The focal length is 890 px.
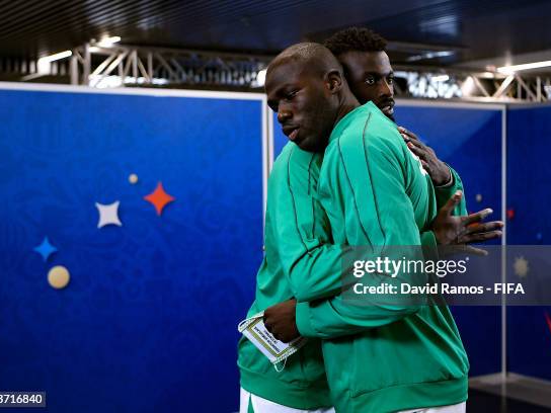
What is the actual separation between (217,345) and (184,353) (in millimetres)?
174

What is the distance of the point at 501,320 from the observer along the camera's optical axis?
18.8 ft

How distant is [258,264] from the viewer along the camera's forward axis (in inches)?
186

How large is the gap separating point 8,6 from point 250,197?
4.61 meters

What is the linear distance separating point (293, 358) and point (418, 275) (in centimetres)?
45

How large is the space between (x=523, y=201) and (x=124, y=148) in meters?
2.68

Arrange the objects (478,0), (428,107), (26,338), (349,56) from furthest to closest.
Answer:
(478,0)
(428,107)
(26,338)
(349,56)

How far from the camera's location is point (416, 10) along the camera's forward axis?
8.63 metres

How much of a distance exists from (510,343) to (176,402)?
2.42 meters

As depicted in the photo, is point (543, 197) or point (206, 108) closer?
point (206, 108)

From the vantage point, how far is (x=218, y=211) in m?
4.57

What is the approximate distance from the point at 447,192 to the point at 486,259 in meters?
0.30

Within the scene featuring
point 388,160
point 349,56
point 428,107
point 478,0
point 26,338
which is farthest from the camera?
point 478,0

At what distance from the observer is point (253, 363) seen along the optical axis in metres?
1.98

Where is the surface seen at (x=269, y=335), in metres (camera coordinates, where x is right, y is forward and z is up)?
(-0.01, 1.81, -0.26)

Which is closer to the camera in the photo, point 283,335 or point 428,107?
point 283,335

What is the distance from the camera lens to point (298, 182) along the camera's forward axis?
65.9 inches

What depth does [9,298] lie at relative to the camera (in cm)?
413

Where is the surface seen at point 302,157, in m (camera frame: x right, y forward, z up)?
(0.05, 1.72, 0.09)

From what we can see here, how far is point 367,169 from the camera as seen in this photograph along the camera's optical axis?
1501mm

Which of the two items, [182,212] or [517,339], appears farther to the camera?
[517,339]

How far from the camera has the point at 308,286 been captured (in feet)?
5.15

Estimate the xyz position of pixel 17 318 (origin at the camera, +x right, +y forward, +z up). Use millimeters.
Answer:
(-1194, 4143, -518)
